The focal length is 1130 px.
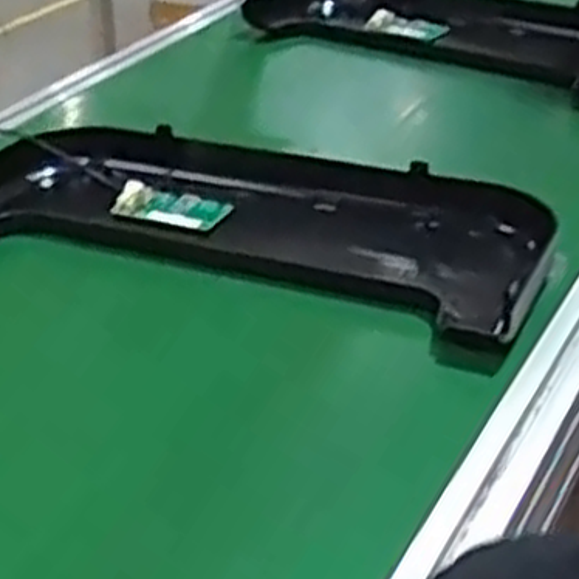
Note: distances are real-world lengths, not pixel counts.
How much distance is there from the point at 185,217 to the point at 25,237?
0.13 meters

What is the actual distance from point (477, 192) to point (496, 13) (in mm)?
521

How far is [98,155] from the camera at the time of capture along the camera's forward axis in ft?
3.29

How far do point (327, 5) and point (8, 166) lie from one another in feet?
1.93

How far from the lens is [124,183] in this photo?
3.234ft

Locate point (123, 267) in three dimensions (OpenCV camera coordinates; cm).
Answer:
(-12.8, -1.7, 86.3)

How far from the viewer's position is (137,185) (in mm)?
963

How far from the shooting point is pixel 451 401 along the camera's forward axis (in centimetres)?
74.2

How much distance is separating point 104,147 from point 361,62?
1.484 feet

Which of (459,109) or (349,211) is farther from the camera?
(459,109)

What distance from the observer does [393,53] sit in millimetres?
1321

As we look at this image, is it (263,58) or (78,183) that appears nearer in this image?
(78,183)

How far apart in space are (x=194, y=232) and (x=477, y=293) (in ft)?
0.79

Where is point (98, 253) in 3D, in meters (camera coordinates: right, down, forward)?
(-0.153, -0.029, 0.898)

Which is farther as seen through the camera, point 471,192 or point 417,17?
point 417,17

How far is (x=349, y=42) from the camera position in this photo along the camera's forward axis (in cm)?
135.3

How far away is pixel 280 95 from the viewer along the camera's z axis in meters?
1.46

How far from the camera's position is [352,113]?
4.693ft

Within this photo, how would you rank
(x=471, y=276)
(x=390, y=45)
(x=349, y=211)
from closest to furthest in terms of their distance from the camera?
(x=471, y=276), (x=349, y=211), (x=390, y=45)

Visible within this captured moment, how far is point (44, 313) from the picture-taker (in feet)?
2.77

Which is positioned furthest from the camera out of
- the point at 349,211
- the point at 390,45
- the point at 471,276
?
the point at 390,45

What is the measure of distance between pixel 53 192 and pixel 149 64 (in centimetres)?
50.3

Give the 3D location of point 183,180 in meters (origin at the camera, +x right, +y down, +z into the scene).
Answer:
(-0.095, -0.098, 0.998)
